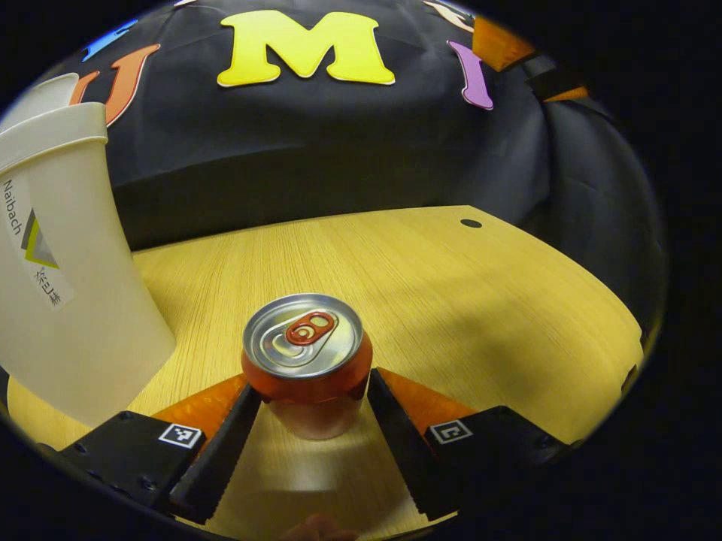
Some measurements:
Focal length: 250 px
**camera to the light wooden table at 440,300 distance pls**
~28 centimetres

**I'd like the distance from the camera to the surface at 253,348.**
~9 centimetres

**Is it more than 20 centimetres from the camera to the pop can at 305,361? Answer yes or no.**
No

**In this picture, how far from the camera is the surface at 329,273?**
~32 centimetres

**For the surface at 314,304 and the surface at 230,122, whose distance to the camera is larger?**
The surface at 230,122

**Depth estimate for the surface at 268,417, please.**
~14 centimetres

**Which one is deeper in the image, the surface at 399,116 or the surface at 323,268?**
The surface at 399,116

